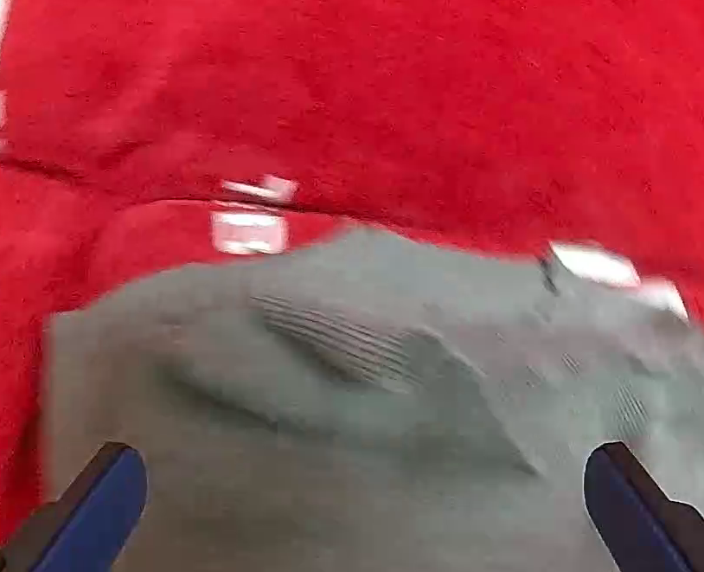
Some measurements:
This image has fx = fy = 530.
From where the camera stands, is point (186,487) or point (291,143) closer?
point (186,487)
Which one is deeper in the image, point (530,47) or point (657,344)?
point (657,344)
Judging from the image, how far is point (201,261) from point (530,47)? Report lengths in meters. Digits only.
0.207
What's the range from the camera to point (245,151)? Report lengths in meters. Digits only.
0.291
